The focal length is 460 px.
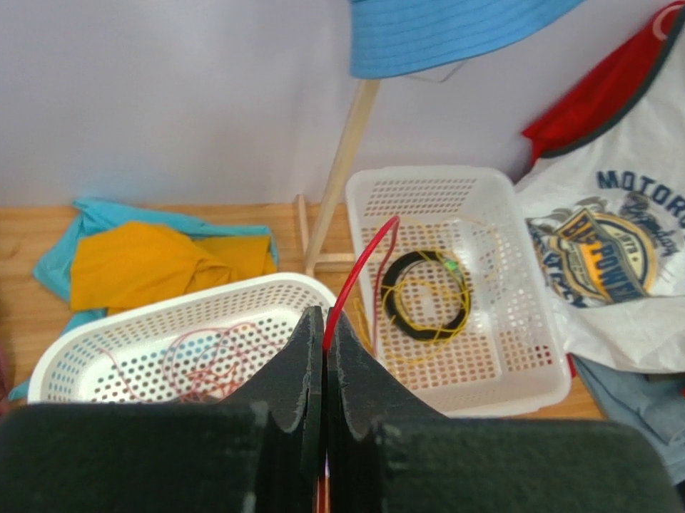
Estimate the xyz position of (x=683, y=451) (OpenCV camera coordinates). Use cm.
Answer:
(48.4, 27.7, 66.3)

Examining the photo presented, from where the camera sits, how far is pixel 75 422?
3.1 cm

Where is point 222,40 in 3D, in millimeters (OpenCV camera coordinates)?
(-136, -244, 518)

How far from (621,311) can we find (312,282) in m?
0.440

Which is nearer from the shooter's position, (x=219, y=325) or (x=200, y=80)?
(x=200, y=80)

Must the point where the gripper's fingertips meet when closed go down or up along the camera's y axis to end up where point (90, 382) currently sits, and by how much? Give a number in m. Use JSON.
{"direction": "down", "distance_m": 0.132}

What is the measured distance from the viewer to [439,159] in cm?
76.2

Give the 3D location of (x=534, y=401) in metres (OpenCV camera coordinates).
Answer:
(0.242, 0.184, 0.589)

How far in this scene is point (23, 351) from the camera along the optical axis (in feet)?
1.897

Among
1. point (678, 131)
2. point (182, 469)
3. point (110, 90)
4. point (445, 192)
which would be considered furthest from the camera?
point (445, 192)

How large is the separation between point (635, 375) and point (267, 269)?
0.579 meters

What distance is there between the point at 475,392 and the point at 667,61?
0.486 m

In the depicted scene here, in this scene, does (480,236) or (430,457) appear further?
(480,236)

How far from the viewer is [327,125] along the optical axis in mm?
657

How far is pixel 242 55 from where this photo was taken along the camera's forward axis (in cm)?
54.0

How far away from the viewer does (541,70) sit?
63.9 cm

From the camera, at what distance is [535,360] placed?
66.3 centimetres

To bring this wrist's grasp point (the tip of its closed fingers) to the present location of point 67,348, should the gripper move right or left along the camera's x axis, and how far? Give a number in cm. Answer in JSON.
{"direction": "left", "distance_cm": 29.2}

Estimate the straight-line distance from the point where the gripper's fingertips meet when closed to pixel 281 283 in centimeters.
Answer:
44.1

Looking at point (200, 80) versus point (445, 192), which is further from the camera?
point (445, 192)

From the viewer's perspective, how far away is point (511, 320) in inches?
27.74

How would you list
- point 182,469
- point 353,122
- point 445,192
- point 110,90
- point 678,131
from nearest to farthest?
1. point 182,469
2. point 353,122
3. point 110,90
4. point 678,131
5. point 445,192

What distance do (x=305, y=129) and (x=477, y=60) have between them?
0.798 feet

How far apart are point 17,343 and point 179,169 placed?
317 mm

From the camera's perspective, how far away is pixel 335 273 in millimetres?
735

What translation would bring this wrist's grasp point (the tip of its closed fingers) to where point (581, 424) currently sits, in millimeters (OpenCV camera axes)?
(22, -9, -116)

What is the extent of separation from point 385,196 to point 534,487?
2.219 ft
